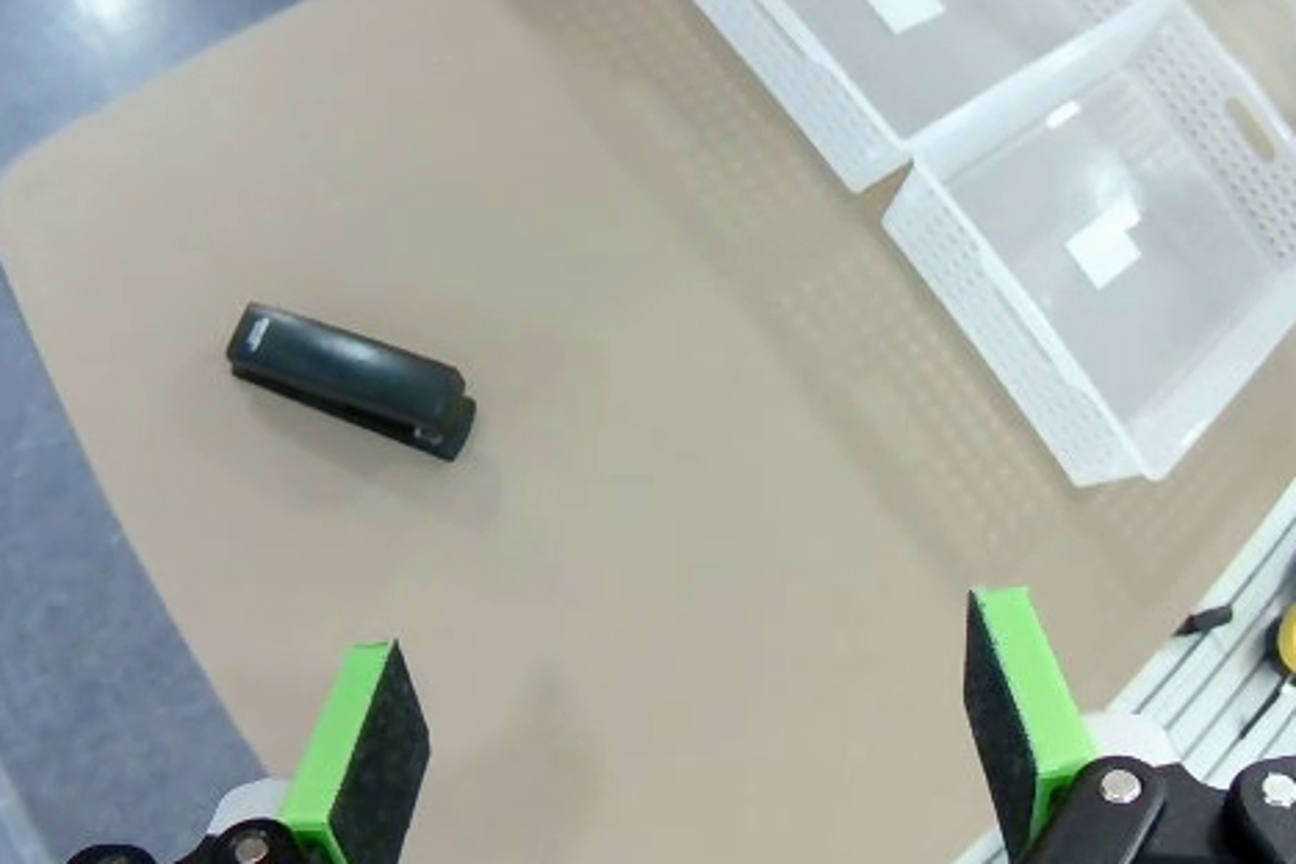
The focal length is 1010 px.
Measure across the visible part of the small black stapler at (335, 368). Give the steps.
Actual size ≈ 12.1 cm
Edges: (235, 329), (472, 422)
Size in pixels = √((472 − 235)² + (422 − 329)²) = 255 px
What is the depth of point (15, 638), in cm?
120.6
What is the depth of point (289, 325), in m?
0.44
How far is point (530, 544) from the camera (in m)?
0.48
